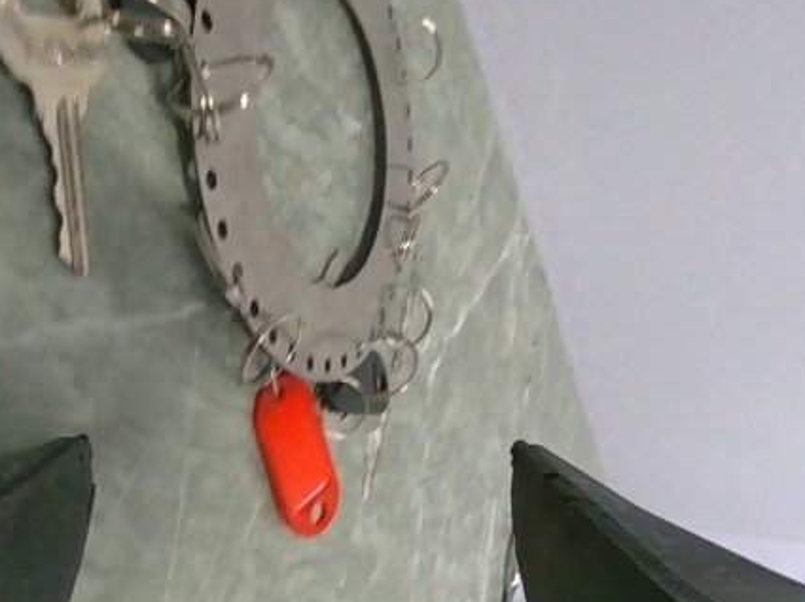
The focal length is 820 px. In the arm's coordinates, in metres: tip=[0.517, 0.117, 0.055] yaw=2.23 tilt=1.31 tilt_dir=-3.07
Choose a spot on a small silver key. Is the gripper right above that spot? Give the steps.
Small silver key: at (50, 44)
Spot straight below the gripper: (124, 445)
Error right in the picture ≈ -0.028 m
Error up in the picture ≈ 0.071 m
Picture right, in the arm's axes = (cos(yaw), sin(yaw)) = (cos(2.23), sin(2.23)) = (-0.612, 0.790)
Picture up, in the arm's axes = (-sin(yaw), cos(yaw)) = (-0.790, -0.612)
Move = error right · picture right + error up · picture up = -0.028 · (-0.612, 0.790) + 0.071 · (-0.790, -0.612) = (-0.039, -0.066) m
New position = tip + move = (0.517, 0.117) + (-0.039, -0.066) = (0.478, 0.051) m
Length of the move = √((-0.039)² + (-0.066)²) = 0.077 m
Lined up (within 0.02 m)? 0.077 ≥ 0.02, so no
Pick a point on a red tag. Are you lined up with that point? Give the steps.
Red tag: at (300, 470)
Spot straight below the gripper: (124, 445)
Error right in the picture ≈ 0.067 m
Error up in the picture ≈ -0.010 m
Picture right, in the arm's axes = (cos(yaw), sin(yaw)) = (cos(2.23), sin(2.23)) = (-0.612, 0.790)
Picture up, in the arm's axes = (-sin(yaw), cos(yaw)) = (-0.790, -0.612)
Move = error right · picture right + error up · picture up = 0.067 · (-0.612, 0.790) + (-0.010) · (-0.790, -0.612) = (-0.033, 0.059) m
New position = tip + move = (0.517, 0.117) + (-0.033, 0.059) = (0.484, 0.176) m
Length of the move = √((-0.033)² + 0.059²) = 0.068 m
Lined up (within 0.02 m)? 0.068 ≥ 0.02, so no
